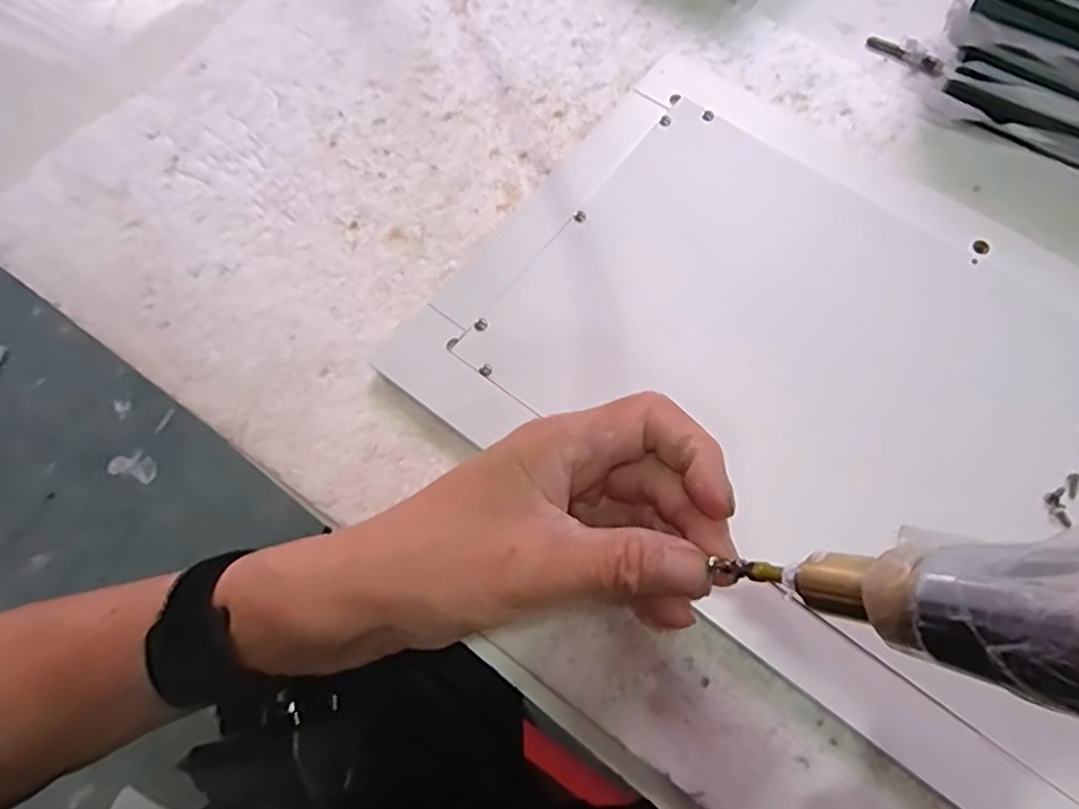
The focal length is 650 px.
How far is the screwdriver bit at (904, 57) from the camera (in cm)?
42.8
